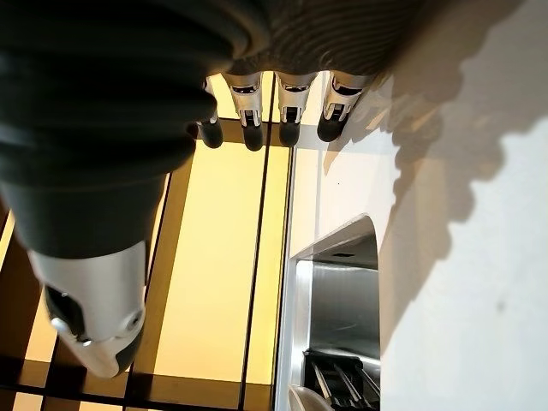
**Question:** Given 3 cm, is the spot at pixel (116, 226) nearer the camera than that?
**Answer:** nope

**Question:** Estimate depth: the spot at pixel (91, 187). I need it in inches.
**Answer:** 2.0 in

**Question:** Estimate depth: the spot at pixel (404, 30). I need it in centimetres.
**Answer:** 6.5 cm

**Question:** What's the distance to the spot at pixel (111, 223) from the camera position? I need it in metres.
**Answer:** 0.057 m

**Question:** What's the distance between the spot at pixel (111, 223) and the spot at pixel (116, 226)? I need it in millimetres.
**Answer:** 1 mm

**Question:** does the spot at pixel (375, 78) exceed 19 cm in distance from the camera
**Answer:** nope

